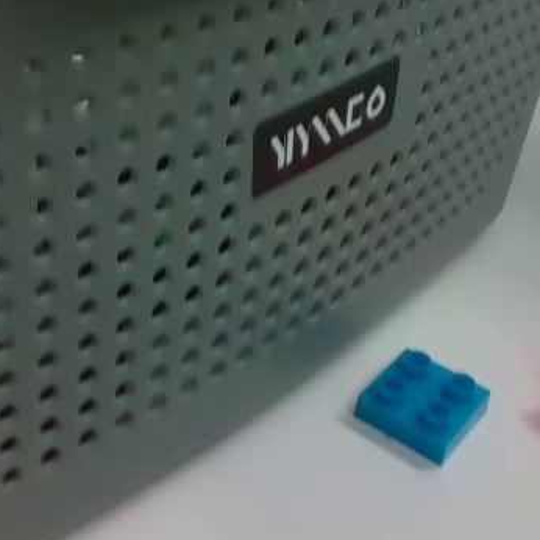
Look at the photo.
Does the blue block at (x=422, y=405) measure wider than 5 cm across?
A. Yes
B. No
B.
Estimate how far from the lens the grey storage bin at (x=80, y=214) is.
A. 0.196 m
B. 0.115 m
A.
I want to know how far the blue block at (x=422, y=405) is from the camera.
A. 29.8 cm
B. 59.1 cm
A.
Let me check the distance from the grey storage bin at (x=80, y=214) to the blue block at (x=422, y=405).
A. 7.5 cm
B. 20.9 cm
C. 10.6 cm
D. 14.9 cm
D.
